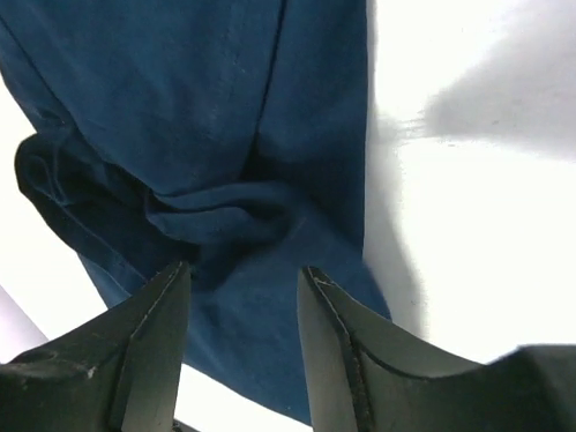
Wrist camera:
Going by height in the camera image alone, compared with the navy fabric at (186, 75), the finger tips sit lower.
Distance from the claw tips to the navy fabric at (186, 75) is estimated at 9 centimeters.
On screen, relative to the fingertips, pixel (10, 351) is lower.
